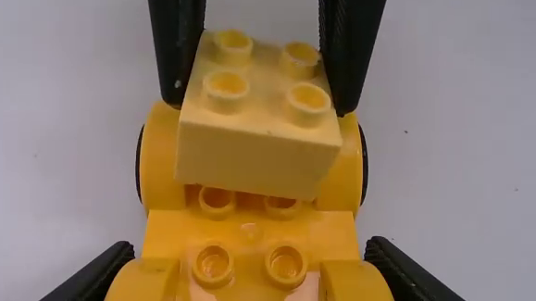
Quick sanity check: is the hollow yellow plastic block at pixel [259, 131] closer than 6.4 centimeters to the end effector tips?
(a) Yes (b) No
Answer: (a) Yes
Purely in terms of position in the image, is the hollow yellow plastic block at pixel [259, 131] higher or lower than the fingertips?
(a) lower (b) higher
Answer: (b) higher
